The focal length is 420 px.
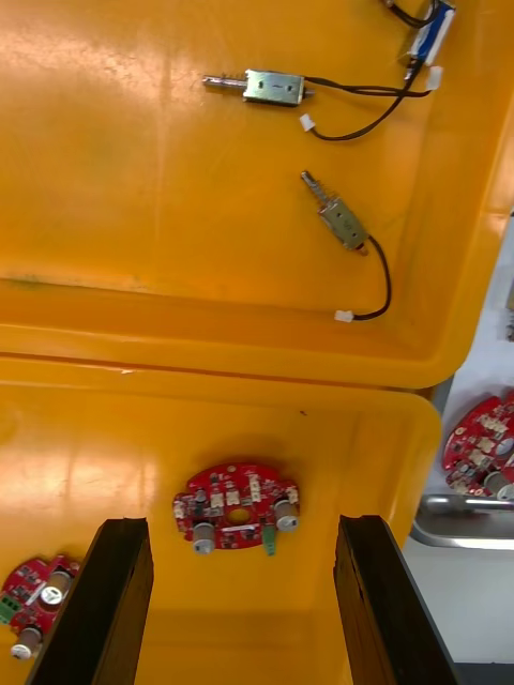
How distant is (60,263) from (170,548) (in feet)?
0.75

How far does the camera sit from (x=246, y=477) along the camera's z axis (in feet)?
0.96

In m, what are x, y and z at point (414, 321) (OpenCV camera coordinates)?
(0.097, -0.006, 0.242)

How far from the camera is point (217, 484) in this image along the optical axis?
293 millimetres

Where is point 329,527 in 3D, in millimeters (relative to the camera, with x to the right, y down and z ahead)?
(65, 154, 330)

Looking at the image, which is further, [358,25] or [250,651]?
[250,651]

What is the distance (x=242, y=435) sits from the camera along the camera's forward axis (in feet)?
0.98

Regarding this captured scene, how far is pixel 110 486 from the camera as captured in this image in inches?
11.93

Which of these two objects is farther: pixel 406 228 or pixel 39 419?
pixel 39 419

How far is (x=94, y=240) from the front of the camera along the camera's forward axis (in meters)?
0.25

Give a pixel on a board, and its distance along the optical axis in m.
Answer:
(236, 512), 0.313 m

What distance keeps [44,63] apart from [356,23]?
0.547 ft

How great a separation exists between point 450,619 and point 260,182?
1.367ft

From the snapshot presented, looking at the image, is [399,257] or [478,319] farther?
[399,257]

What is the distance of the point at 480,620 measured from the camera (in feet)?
1.26

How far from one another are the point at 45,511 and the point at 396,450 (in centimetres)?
25.1

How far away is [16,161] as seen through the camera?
232mm

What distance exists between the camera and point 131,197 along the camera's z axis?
243 millimetres
